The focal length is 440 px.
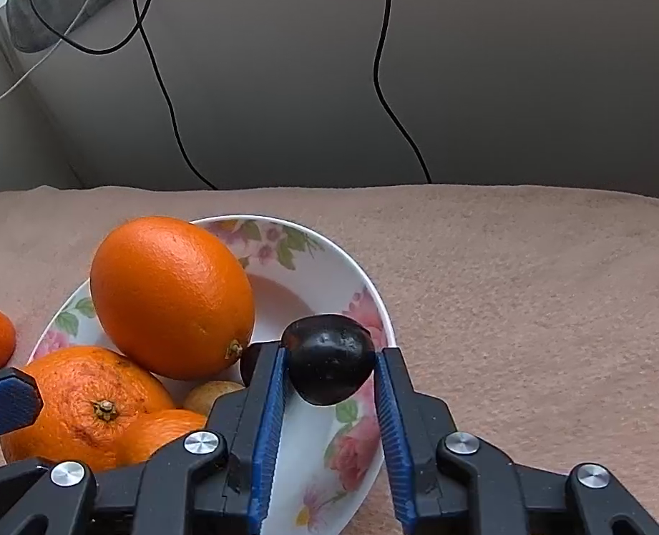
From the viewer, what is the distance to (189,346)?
154 mm

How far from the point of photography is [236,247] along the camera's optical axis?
21.0 cm

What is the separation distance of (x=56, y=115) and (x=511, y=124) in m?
0.546

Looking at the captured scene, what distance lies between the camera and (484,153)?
35.7cm

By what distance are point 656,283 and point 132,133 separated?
1.679 feet

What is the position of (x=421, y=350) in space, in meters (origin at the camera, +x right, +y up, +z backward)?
(0.039, -0.035, -0.181)

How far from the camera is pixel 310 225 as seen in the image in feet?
0.809

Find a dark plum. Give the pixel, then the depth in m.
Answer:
(330, 360), 0.113 m

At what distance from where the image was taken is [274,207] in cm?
26.6

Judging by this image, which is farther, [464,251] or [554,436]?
[464,251]

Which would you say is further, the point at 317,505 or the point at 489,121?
the point at 489,121

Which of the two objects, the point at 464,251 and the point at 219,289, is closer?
the point at 219,289

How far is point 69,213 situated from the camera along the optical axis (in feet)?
1.042

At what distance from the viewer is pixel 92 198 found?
1.062 feet

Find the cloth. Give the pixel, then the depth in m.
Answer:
[609, 312], 0.168 m

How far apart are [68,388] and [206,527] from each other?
0.089m

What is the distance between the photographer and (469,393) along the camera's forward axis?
0.536ft

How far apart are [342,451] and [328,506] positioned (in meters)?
0.020

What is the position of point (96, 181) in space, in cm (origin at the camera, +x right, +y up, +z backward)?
(-34.0, 12.3, -56.9)
